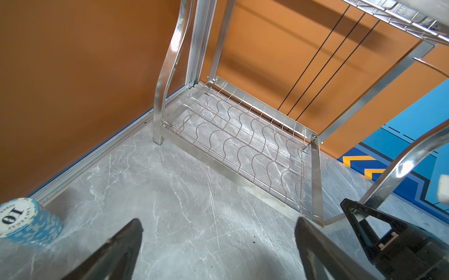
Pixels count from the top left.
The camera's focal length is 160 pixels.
What's the lateral misalignment of the blue-and-white patterned cylinder relative to the jaws?
left: 8.5 in
What's the lateral misalignment of the steel dish rack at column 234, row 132 relative to the jaws?
right: 1.8 in
What's the forward offset of the steel dish rack from the fingertips along the tool axis?
about 14.5 in
